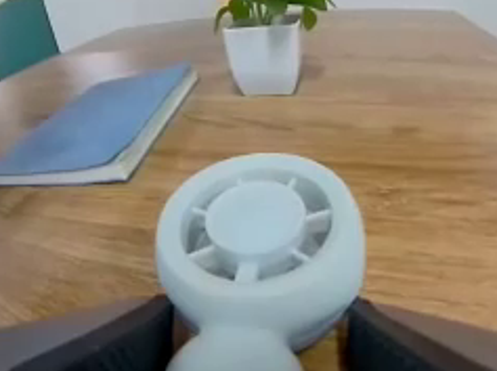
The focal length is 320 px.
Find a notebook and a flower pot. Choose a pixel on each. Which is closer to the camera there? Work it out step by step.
Notebook: pixel (105, 133), depth ≈ 24.3 cm
Flower pot: pixel (263, 53), depth ≈ 27.5 cm
Comparison: 24.3 < 27.5
Answer: notebook
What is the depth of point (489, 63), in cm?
33.9
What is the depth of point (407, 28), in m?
0.532
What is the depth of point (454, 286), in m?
0.114
